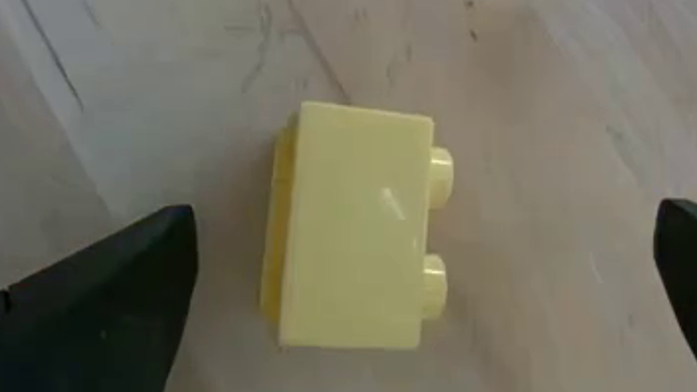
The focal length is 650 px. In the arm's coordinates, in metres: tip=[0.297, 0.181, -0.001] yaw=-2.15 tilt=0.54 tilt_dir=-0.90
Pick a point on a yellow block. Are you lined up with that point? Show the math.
Yellow block: pixel (349, 230)
Where the gripper would land: (431, 238)
Offset right in the picture ≈ -0.019 m
Offset up in the picture ≈ 0.002 m
Picture right, in the arm's axes = (cos(yaw), sin(yaw)) = (cos(-2.15), sin(-2.15)) = (-0.547, -0.837)
Picture up, in the arm's axes = (-sin(yaw), cos(yaw)) = (0.837, -0.547)
Move = offset right × picture right + offset up × picture up = -0.019 × (-0.547, -0.837) + 0.002 × (0.837, -0.547) = (0.012, 0.015) m
Target = tip + move = (0.297, 0.181) + (0.012, 0.015) = (0.309, 0.196) m
Distance to move = √(0.012² + 0.015²) = 0.019 m
Lined up (within 0.02 m)? 0.019 < 0.02, so yes
